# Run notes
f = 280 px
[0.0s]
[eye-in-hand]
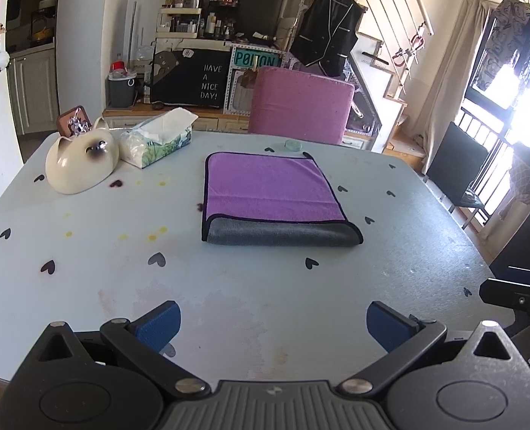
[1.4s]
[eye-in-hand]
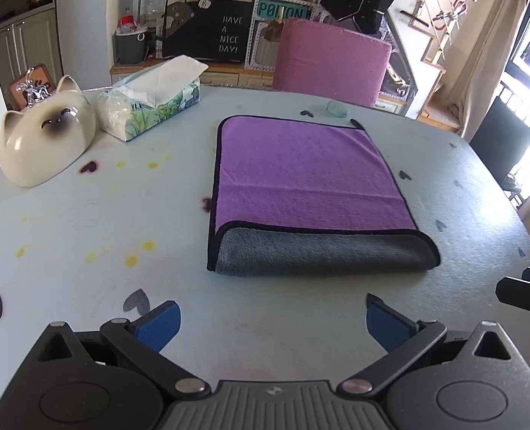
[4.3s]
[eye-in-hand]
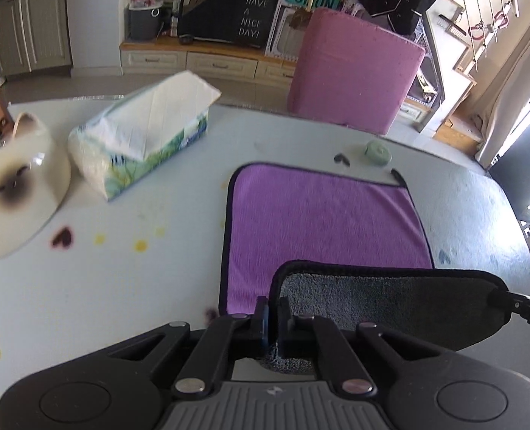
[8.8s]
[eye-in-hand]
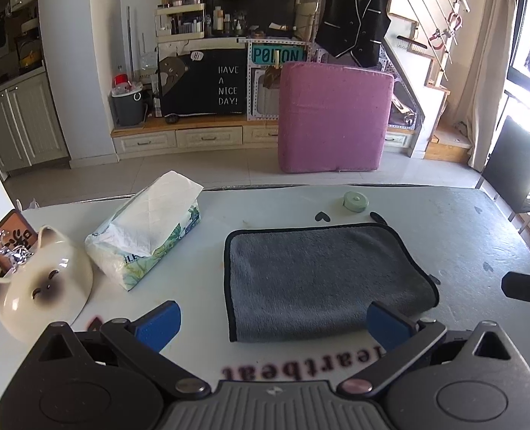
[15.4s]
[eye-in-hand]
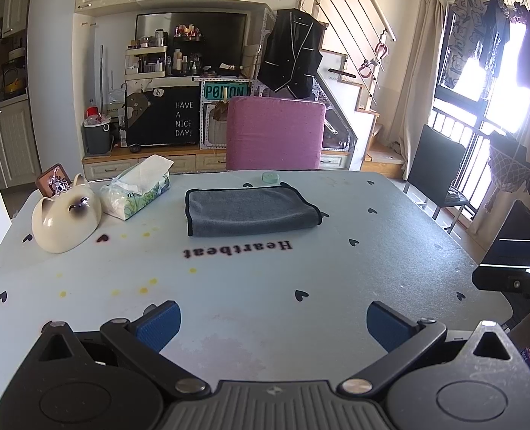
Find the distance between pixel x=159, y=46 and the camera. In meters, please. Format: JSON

{"estimate_m": 1.762}

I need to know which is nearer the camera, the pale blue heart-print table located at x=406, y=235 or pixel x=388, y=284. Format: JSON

{"estimate": "pixel x=388, y=284"}

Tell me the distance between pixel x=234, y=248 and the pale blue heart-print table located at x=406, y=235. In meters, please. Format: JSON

{"estimate_m": 0.445}

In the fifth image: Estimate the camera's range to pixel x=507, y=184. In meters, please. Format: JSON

{"estimate_m": 1.326}

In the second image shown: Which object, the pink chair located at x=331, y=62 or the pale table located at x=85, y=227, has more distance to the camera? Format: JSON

{"estimate": "pink chair"}

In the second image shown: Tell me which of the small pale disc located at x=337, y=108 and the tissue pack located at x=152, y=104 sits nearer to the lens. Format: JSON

{"estimate": "tissue pack"}

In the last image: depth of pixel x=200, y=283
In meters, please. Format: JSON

{"estimate_m": 0.471}

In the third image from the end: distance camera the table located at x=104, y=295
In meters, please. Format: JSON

{"estimate_m": 0.243}

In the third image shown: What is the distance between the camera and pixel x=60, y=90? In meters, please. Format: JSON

{"estimate_m": 1.520}

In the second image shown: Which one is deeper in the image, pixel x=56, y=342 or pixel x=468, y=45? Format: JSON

{"estimate": "pixel x=468, y=45"}

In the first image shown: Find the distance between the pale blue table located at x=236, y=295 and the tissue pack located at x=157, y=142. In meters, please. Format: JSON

{"estimate_m": 0.383}

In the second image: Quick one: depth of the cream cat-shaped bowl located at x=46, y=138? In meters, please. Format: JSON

{"estimate_m": 0.287}

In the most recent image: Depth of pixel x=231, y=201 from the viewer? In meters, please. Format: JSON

{"estimate_m": 0.686}

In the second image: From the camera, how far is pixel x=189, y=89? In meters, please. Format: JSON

{"estimate_m": 0.448}

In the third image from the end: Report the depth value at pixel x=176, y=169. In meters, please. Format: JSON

{"estimate_m": 0.350}

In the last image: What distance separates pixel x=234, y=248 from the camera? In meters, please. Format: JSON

{"estimate_m": 0.560}

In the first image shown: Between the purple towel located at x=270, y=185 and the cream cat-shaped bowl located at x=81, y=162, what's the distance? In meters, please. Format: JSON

{"estimate_m": 0.403}

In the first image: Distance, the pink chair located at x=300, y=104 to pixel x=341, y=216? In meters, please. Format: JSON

{"estimate_m": 1.595}

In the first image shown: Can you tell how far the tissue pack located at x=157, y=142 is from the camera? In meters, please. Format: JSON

{"estimate_m": 0.574}

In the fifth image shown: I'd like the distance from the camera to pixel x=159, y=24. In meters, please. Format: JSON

{"estimate_m": 1.869}

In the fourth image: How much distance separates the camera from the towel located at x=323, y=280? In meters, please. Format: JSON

{"estimate_m": 0.385}

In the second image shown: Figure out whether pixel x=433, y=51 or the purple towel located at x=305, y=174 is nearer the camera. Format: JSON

{"estimate": "purple towel located at x=305, y=174"}

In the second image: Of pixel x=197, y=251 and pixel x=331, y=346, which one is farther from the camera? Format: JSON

{"estimate": "pixel x=197, y=251"}

